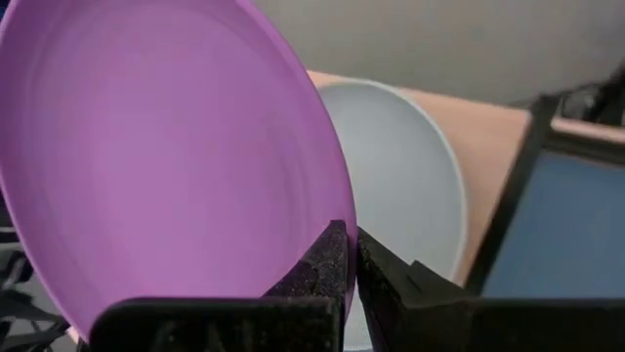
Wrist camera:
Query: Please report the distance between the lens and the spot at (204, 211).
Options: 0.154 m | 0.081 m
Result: 0.154 m
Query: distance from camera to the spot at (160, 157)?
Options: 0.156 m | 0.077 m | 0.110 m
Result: 0.156 m
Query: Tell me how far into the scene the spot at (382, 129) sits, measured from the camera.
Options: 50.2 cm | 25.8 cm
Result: 25.8 cm
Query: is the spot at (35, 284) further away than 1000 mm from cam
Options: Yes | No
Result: No
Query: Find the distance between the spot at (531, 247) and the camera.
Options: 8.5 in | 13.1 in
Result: 13.1 in
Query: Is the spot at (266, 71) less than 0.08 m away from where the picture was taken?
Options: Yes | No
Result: No
